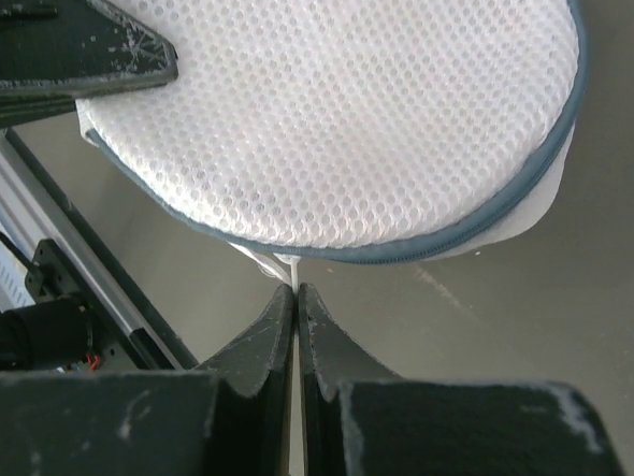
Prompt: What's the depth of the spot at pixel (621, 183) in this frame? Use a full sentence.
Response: The spot at pixel (621, 183) appears at a camera distance of 200 mm.

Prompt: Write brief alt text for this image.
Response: White mesh fabric item near black gripper

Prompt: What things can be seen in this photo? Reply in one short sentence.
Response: There is a white textured fabric item with a blue-grey edge, black gripper parts, a metal rail and a grey surface.

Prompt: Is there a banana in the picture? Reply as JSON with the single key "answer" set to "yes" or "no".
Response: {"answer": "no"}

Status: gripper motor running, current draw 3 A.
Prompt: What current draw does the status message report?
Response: 3 A

